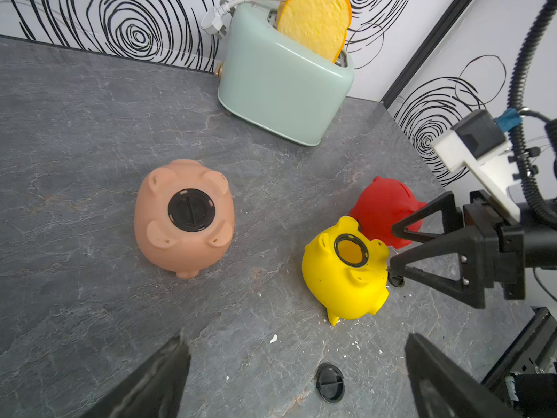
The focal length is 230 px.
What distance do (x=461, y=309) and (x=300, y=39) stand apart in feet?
1.809

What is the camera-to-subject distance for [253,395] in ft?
0.849

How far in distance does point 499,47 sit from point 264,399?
0.879 meters

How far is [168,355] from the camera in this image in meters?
0.084

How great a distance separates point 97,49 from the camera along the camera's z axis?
18.71 inches

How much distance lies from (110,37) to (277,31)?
33.4 centimetres

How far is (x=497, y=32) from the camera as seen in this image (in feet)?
1.840

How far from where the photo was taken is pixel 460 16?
24.64 inches

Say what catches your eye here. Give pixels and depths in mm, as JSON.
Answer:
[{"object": "black cap", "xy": [191, 210], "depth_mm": 245}]

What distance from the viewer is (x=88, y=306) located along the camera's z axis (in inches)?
10.01

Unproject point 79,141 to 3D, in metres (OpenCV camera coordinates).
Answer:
(-0.272, -0.087, 0.345)

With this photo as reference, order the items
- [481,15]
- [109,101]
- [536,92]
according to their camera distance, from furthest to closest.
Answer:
[481,15] > [536,92] > [109,101]

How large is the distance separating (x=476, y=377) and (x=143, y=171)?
0.613m

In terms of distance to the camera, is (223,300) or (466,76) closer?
(223,300)

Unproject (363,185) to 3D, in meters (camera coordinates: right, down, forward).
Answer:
(0.196, -0.051, 0.524)

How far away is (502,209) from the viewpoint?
0.198 m

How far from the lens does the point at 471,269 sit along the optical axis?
0.185 m

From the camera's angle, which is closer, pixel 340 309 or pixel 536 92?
pixel 340 309
